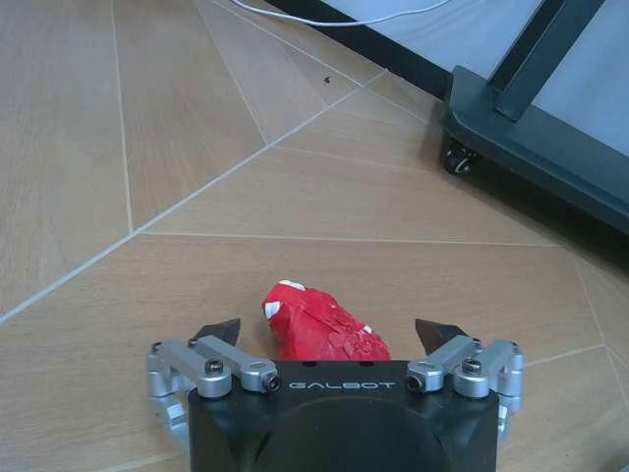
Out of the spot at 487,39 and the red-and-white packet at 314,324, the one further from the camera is the spot at 487,39.
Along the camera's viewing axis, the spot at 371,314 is 11 inches out.
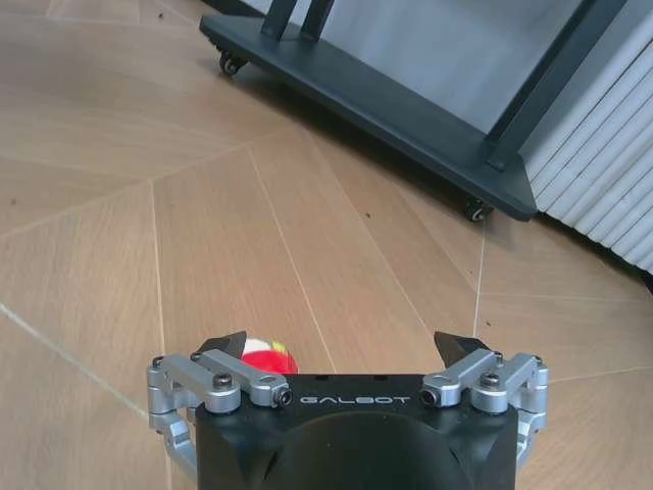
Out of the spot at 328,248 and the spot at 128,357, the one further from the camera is the spot at 328,248.
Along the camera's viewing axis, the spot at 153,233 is 15 inches out.
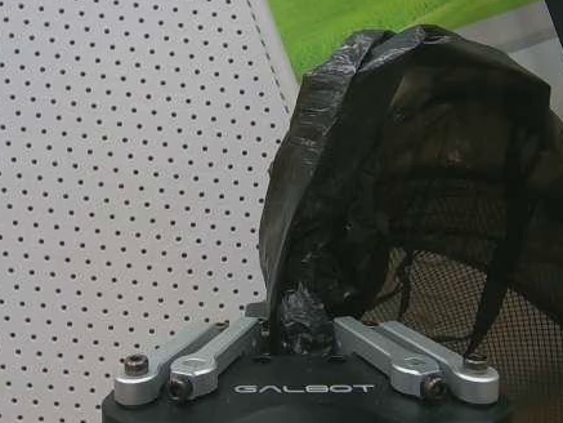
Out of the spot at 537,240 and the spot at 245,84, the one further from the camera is the spot at 245,84.
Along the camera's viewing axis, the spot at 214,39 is 19 inches out.
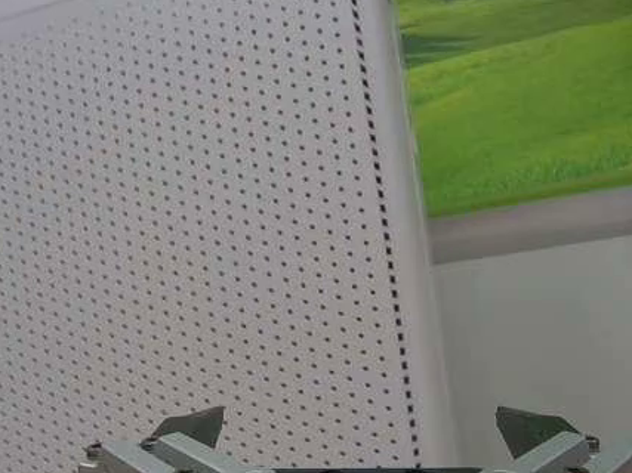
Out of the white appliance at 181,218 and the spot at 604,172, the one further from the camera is the spot at 604,172.
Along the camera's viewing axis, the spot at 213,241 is 24 inches out.
